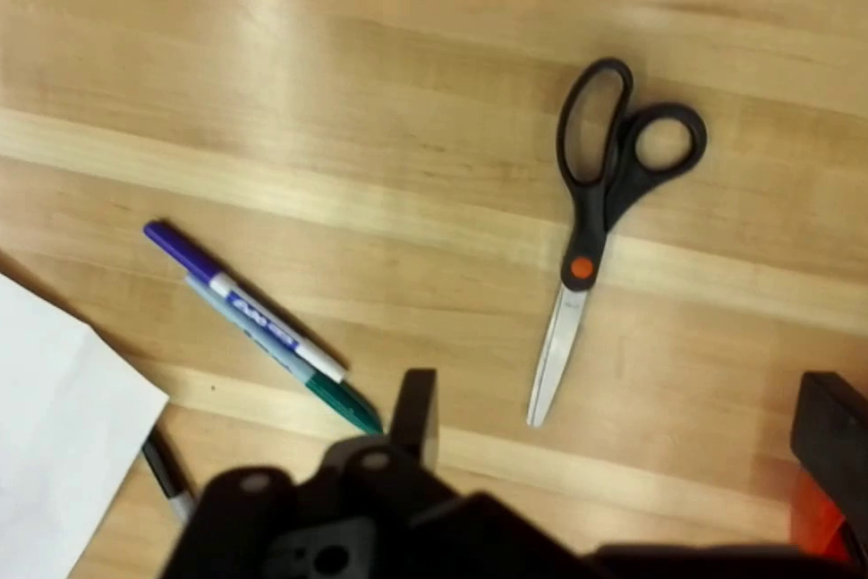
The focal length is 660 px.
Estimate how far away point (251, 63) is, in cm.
33.3
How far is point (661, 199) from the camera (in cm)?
33.3
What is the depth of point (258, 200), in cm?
35.5
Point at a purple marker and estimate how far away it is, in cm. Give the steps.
Location: (161, 234)
Endpoints: (148, 223), (341, 381)
Size in pixels = √((341 − 148)² + (381 − 223)²) = 249 px
Actual size ≈ 13.6 cm
Depth = focal length × actual size / size in pixels = 660 × 13.6 / 249 = 36.0 cm
